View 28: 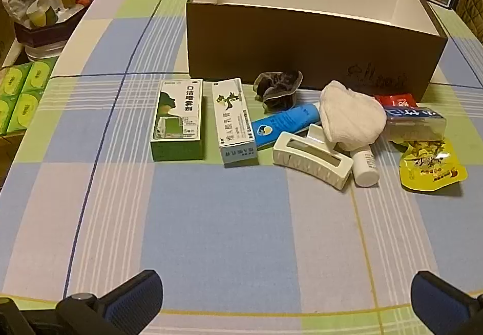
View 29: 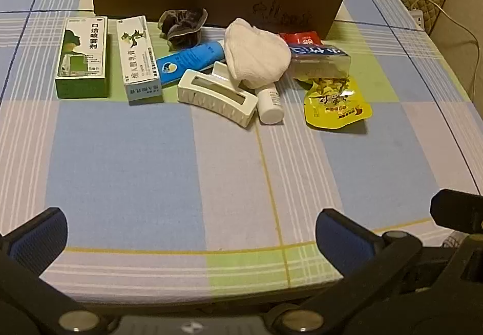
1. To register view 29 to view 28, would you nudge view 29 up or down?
down
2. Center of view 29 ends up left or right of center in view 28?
right
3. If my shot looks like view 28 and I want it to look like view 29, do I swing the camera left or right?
right
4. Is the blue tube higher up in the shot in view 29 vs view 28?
yes
